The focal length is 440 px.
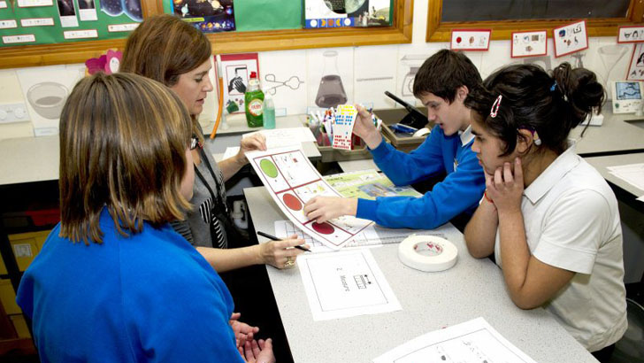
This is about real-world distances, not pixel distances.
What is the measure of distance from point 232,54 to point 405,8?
97 centimetres

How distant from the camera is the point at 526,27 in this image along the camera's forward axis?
253cm

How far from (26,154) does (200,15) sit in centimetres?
106

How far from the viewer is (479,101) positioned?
3.75 feet

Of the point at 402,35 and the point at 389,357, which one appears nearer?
the point at 389,357

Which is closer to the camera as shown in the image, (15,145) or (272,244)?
(272,244)

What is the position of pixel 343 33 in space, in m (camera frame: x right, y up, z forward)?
(0.12, 0.80, 2.38)

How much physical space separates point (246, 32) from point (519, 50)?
156 cm

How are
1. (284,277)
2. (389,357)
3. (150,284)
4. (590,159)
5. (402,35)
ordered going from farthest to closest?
(402,35), (590,159), (284,277), (389,357), (150,284)

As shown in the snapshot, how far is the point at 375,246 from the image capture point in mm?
1351

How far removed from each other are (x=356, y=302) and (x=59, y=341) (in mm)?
642

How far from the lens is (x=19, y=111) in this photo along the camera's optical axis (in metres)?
2.25

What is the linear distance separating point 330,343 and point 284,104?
5.67ft

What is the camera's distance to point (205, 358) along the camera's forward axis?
2.38 ft

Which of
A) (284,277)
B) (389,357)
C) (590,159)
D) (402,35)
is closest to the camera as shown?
(389,357)

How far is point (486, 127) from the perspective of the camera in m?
1.13

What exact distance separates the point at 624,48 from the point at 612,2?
292 millimetres

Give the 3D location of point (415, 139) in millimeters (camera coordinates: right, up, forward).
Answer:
(431, 194, 2033)

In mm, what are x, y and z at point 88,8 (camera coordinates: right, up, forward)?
(-1141, 843, 2146)

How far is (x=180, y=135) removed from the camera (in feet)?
2.50

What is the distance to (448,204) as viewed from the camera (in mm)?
1391

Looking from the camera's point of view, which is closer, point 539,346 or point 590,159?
point 539,346

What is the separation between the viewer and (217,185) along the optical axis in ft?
4.95
